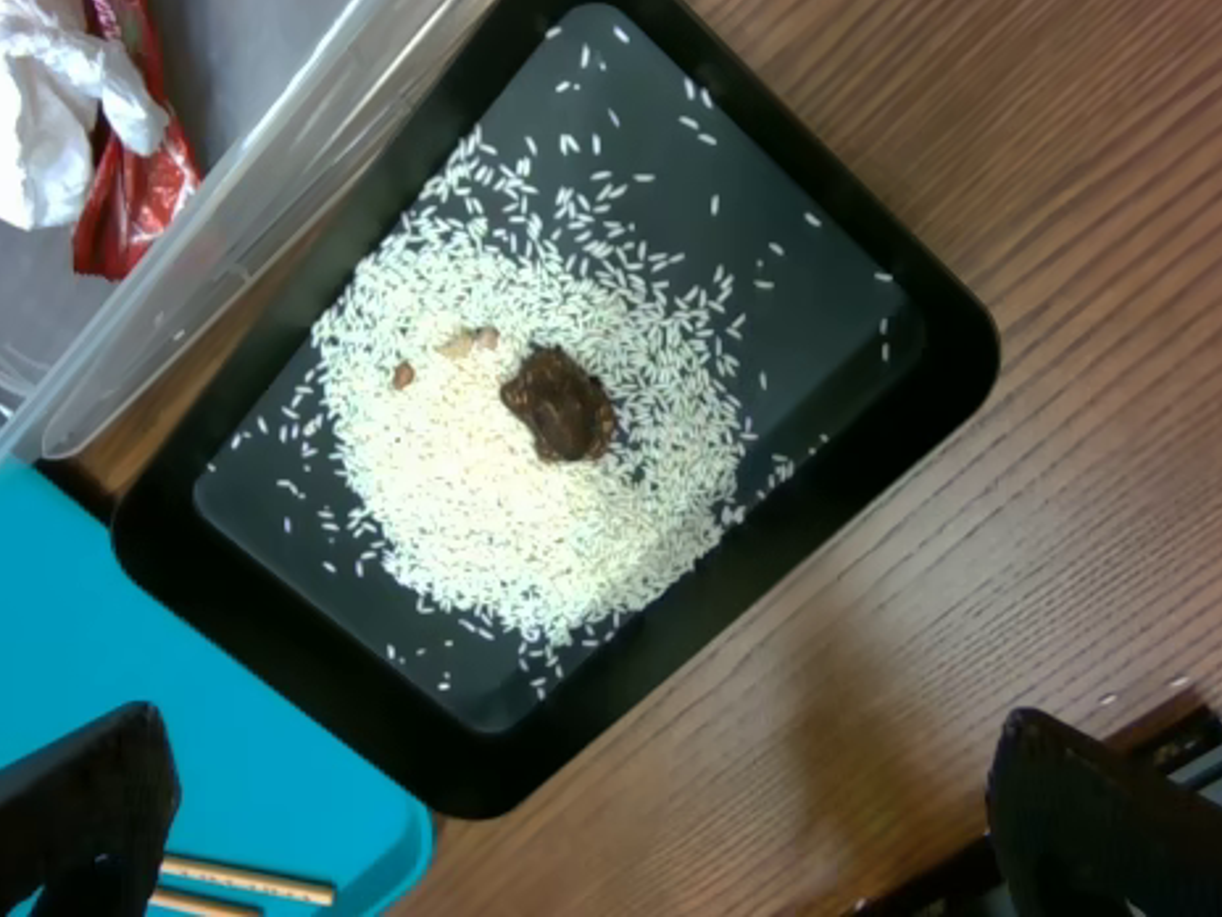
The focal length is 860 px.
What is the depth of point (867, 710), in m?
0.352
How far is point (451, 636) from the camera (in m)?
0.355
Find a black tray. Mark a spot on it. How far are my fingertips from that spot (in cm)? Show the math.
Where the fingertips would meet: at (575, 753), depth ≈ 9.5 cm
Black tray: at (464, 741), depth ≈ 36.6 cm
Forward = object depth - fingertip depth = 36.6 - 9.5 = 27.1 cm
Right of the fingertips ≈ -4.8 cm
Down from the fingertips ≈ 9.5 cm
Straight-line distance = √(forward² + right² + down²) = √(27.1² + (-4.8)² + 9.5²) = 29.1 cm
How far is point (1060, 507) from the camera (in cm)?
31.5
